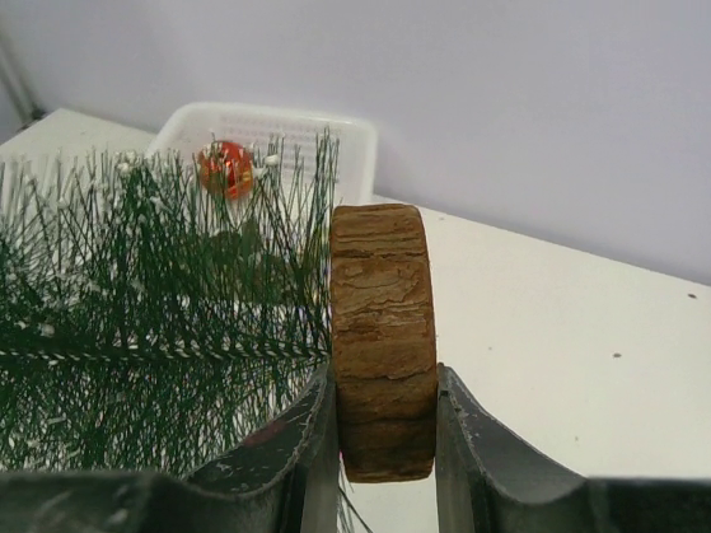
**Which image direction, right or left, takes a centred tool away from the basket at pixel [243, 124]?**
Right

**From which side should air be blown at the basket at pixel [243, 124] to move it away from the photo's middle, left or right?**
Right

